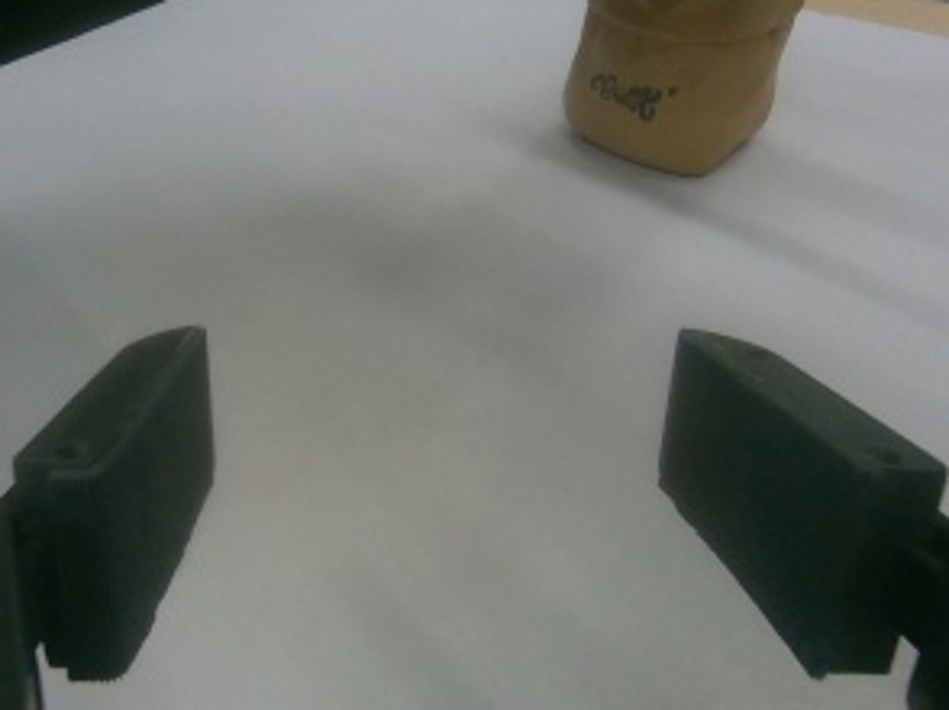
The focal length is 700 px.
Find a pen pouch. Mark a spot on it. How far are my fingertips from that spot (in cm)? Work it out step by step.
Where the fingertips would meet: pixel (428, 364), depth ≈ 11.2 cm
Pen pouch: pixel (679, 46), depth ≈ 25.7 cm
Forward = object depth − fingertip depth = 25.7 − 11.2 = 14.5 cm
Right of the fingertips ≈ 10.4 cm
Down from the fingertips ≈ -10.8 cm
Total distance = √(forward² + right² + down²) = √(14.5² + 10.4² + (-10.8)²) = 20.9 cm
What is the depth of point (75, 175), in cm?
36.0
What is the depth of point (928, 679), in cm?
6.5
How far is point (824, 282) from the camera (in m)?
0.24
